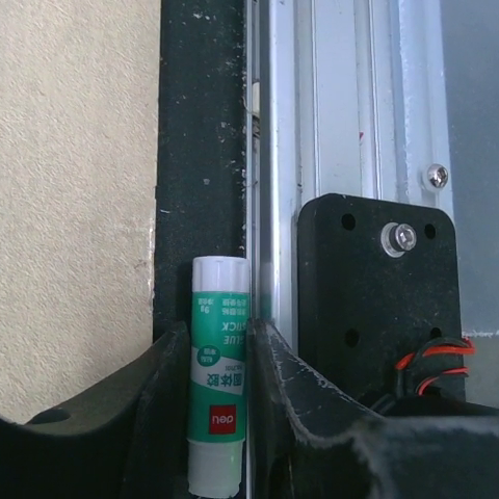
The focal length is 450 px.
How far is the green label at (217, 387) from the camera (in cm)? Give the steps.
Actual size: about 4.6 cm
Opposite edges: (216, 442), (220, 292)
Size in the image = sqrt((220 - 216)^2 + (442 - 292)^2) = 150 px
Depth = focal length * actual size / size in the image = 450 * 4.6 / 150 = 13.8 cm
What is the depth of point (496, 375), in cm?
19.1
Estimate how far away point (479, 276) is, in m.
0.195
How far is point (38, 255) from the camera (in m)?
0.124
